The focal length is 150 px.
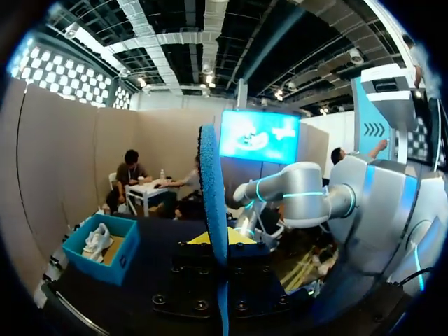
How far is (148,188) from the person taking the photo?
5.704 ft

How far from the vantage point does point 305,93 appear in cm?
514.9

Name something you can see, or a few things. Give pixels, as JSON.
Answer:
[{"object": "insole", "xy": [211, 190]}]

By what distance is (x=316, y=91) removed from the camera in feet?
14.730

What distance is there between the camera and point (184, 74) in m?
5.230

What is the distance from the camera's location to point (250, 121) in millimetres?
1835

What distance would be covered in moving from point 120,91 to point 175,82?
100.12 inches

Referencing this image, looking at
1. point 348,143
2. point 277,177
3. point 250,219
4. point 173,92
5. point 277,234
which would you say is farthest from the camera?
point 173,92

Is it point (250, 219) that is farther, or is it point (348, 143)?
point (348, 143)

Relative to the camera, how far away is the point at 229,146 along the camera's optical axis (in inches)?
78.88

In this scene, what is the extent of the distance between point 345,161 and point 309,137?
216.5 centimetres

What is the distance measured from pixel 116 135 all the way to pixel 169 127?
95.4cm

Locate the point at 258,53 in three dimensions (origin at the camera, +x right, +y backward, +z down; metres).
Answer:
(1.096, -3.383, -3.618)

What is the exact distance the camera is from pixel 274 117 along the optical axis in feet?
5.665

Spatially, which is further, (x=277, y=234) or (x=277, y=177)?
(x=277, y=234)

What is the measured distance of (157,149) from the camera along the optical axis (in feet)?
7.518

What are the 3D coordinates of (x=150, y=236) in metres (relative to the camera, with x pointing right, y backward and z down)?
(-0.445, -0.775, 0.400)

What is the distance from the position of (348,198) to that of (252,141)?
1591 millimetres
